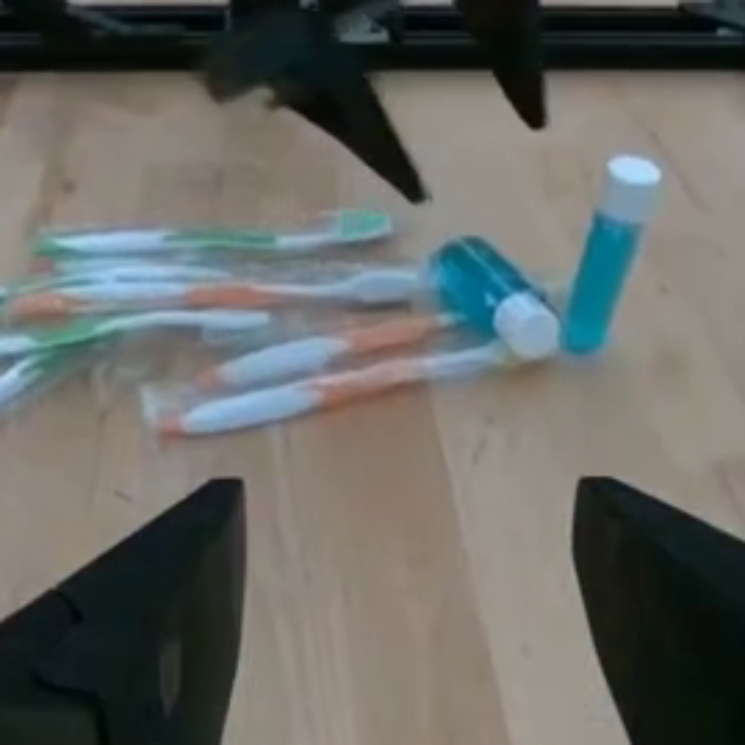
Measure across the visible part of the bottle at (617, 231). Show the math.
Real size ≈ 9.1 cm
Endpoints: (581, 353), (639, 159)
Apparent size = sqrt((639 - 581)^2 + (353 - 159)^2) = 202 px
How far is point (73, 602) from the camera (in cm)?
7.1
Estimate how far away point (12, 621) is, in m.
0.07
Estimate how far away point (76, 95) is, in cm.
59.5
